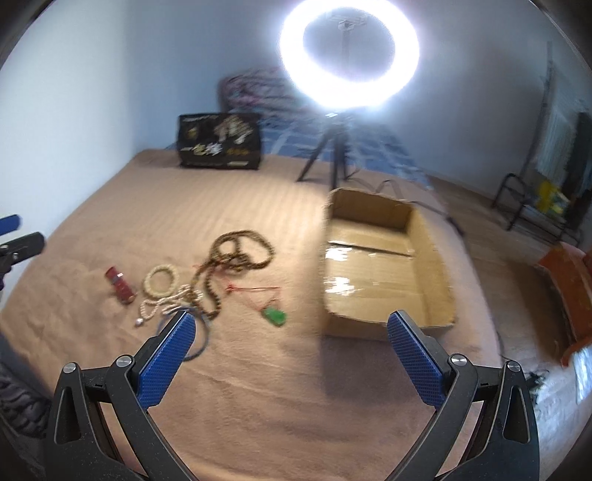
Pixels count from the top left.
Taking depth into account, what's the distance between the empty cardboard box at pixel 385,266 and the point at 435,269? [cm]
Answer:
approximately 8.2 centimeters
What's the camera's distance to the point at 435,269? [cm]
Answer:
approximately 29.3 centimeters
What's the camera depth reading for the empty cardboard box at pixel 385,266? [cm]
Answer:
approximately 34.6 centimeters
